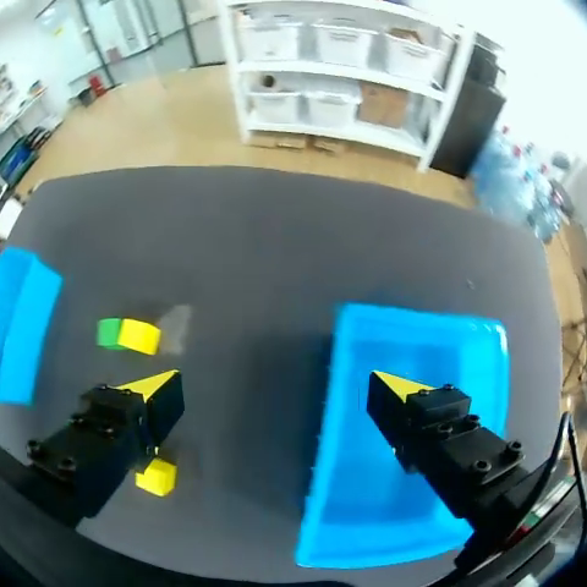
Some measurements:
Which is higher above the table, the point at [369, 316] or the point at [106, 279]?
the point at [369, 316]
